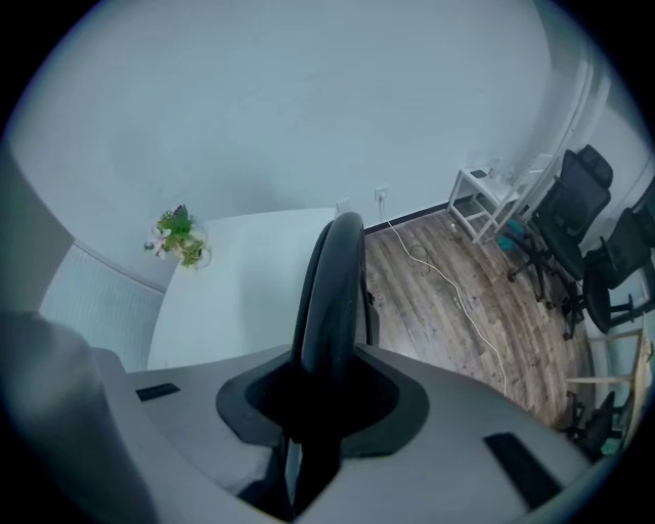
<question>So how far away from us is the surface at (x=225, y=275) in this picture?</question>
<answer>375mm</answer>
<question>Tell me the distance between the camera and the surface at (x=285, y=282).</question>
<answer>322mm</answer>
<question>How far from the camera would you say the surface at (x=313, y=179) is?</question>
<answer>728mm</answer>
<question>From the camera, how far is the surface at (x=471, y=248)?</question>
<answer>994mm</answer>
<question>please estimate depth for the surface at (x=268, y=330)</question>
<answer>283mm</answer>
